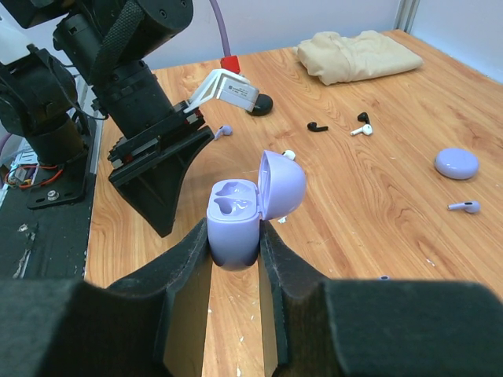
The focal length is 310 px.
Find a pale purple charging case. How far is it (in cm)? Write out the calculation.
Pixel: (238, 204)
Edges: (211, 251), (286, 157)
Span in pixels = sqrt((286 - 211)**2 + (251 - 157)**2) = 120 px
Real span ~ 4.6 cm
Depth = focal length * real span / span in pixels = 310 * 4.6 / 120 = 11.9 cm
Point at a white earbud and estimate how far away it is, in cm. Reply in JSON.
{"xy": [365, 129], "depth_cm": 46.4}
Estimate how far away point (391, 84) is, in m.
0.571
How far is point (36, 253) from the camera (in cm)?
34.4
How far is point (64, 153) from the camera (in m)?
0.425
